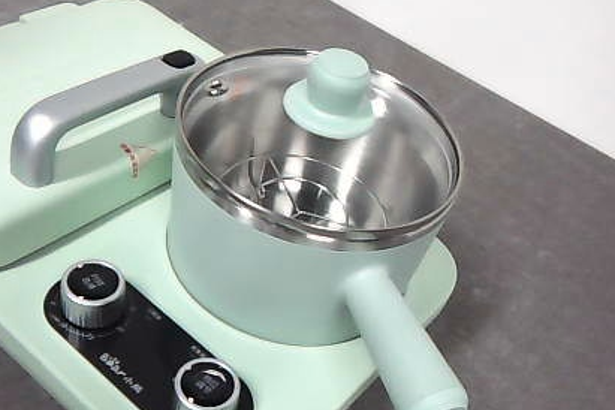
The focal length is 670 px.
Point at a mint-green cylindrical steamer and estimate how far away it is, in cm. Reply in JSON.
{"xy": [334, 241], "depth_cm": 31.9}
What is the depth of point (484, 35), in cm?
69.3
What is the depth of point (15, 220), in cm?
36.2
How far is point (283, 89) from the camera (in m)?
0.376
